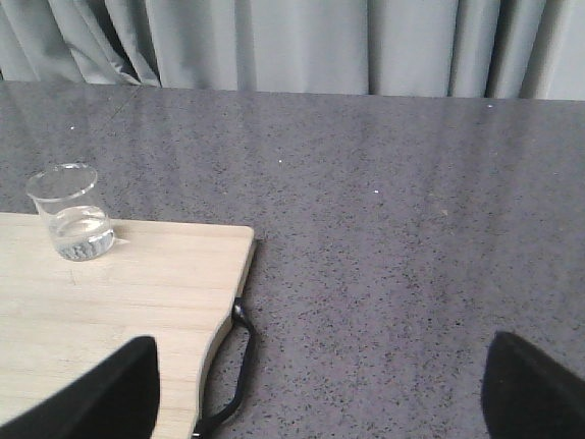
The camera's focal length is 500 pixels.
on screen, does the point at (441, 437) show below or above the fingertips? below
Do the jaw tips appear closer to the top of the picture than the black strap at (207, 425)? yes
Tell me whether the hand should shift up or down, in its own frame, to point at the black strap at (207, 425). down
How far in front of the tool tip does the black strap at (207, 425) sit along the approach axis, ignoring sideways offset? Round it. 5 inches
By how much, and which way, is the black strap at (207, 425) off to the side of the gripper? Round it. 3 inches to the left
